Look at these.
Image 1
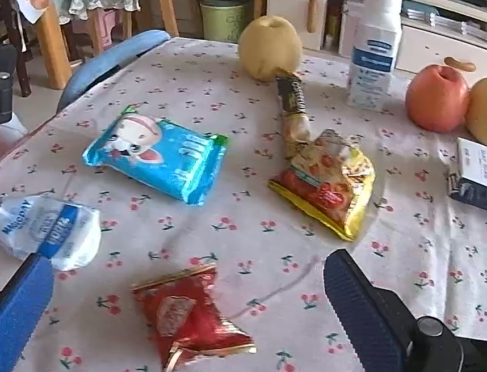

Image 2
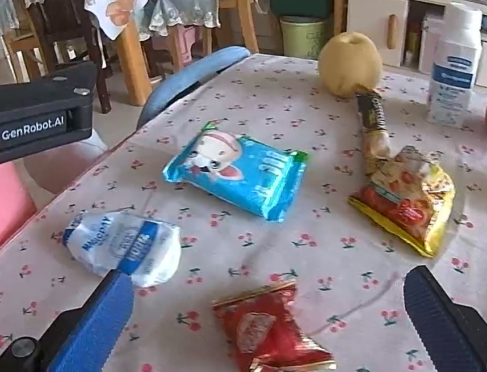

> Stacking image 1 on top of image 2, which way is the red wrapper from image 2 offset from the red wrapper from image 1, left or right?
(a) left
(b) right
b
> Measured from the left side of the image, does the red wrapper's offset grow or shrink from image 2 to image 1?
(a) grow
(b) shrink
b
